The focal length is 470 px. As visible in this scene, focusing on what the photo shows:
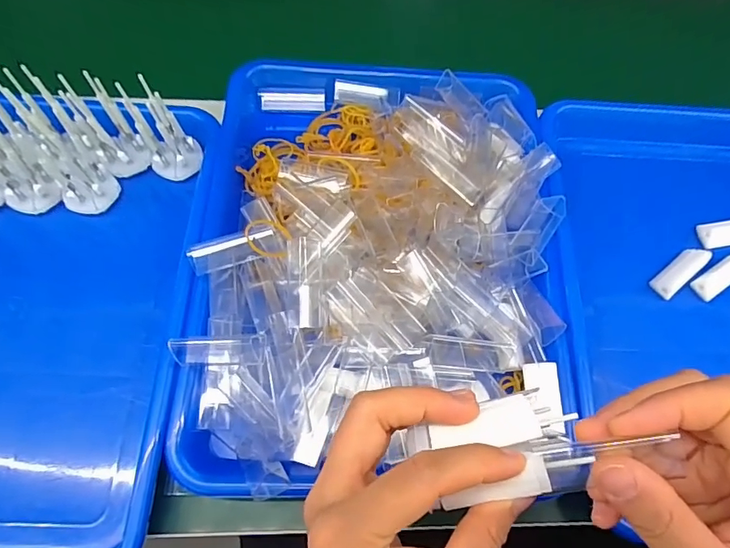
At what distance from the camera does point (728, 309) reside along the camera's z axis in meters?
0.35

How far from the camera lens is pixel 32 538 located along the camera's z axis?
27.2 centimetres

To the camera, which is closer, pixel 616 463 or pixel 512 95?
pixel 616 463

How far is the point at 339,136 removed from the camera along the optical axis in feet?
1.27

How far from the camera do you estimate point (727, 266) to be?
345 mm

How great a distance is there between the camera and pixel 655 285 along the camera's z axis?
13.60 inches

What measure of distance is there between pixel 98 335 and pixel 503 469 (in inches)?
11.18

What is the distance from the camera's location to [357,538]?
156 mm

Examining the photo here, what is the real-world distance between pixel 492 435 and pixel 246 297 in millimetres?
182

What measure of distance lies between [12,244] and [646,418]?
422 millimetres

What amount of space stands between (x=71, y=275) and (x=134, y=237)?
5.1cm

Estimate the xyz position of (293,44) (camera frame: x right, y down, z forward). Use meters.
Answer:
(-0.191, -0.626, 1.365)

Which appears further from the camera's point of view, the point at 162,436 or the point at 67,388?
the point at 67,388

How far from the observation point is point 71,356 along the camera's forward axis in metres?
0.32

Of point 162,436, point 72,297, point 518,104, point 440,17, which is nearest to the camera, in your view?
point 162,436

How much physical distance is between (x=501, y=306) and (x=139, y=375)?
247mm

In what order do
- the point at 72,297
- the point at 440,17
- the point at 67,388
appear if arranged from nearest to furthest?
the point at 67,388 < the point at 72,297 < the point at 440,17

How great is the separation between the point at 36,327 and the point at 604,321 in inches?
15.90

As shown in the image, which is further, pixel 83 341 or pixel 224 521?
pixel 83 341

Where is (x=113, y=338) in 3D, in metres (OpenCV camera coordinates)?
(-0.170, 0.045, 0.326)

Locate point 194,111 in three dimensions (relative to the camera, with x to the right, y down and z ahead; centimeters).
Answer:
(-12.8, -12.1, 37.4)

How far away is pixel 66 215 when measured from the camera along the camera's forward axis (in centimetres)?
37.2

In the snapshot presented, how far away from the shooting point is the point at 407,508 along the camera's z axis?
16.1 centimetres
